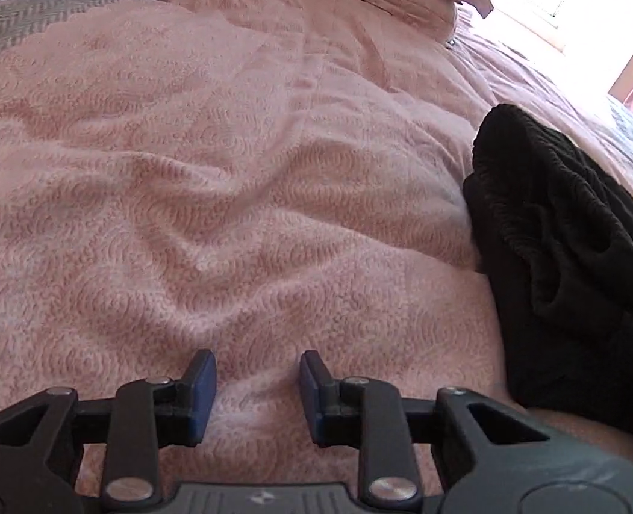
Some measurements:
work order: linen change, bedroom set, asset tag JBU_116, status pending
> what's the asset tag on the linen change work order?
JBU_116
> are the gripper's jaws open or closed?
open, with nothing between them
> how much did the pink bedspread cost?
i can't tell the price of the bedspread from a photo.
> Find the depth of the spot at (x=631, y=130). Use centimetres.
102.9 centimetres
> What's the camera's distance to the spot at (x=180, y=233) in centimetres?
18.5 centimetres
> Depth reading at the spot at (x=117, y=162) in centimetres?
18.4 centimetres
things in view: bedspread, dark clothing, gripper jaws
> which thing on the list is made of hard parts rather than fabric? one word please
gripper
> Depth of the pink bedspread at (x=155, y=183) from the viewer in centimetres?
19.1 centimetres
